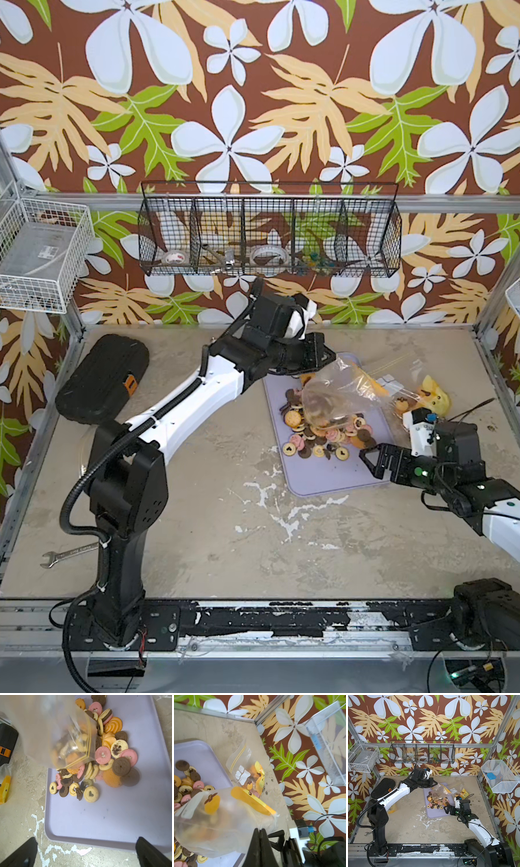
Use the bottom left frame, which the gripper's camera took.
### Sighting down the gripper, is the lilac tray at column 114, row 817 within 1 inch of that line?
No

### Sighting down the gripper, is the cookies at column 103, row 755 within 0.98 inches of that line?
No

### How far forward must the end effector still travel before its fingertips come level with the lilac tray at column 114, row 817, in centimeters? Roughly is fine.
7

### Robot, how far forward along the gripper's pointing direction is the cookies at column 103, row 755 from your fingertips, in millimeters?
131

